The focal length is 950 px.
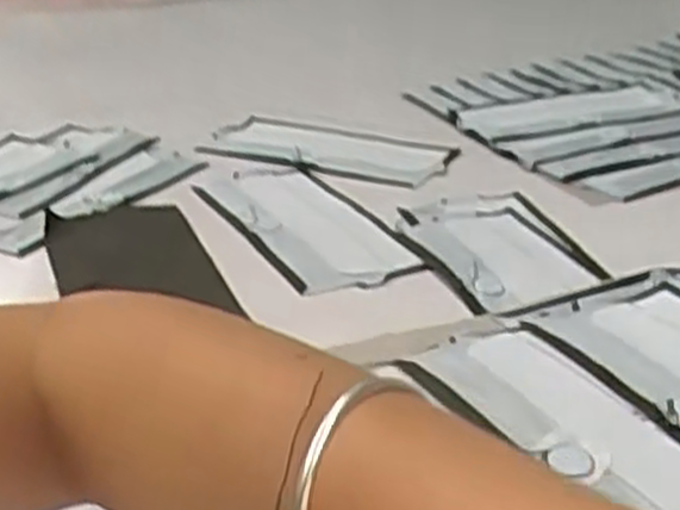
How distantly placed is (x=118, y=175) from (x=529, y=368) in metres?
0.421

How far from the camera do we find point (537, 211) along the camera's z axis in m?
0.736

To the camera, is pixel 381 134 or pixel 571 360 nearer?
pixel 571 360

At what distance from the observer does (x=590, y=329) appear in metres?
0.524

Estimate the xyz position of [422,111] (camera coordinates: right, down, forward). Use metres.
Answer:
(0.086, -0.151, 0.996)

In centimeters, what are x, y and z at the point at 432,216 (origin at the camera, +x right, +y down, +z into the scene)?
(7.3, -3.0, 74.1)

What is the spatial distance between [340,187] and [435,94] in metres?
0.259

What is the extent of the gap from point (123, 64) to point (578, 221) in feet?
2.529

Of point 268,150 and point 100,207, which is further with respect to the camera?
point 268,150

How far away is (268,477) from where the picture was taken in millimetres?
273

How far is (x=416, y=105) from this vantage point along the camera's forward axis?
101.2 centimetres

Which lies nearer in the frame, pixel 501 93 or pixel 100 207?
pixel 100 207

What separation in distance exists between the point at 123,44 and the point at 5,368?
1077mm

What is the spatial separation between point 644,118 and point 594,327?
1.440 feet

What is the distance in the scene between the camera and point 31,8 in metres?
1.352

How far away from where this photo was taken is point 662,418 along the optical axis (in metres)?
0.443

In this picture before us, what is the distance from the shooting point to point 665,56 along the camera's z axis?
3.478ft

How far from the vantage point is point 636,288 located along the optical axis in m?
0.575

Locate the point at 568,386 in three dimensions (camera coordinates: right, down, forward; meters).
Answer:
(0.118, 0.068, 0.486)

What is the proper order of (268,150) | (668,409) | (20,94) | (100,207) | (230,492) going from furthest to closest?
(20,94)
(268,150)
(100,207)
(668,409)
(230,492)

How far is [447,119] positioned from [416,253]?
30.9 cm

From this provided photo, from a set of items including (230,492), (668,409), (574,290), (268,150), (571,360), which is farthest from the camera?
(268,150)

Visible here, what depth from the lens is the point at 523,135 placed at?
2.904 ft
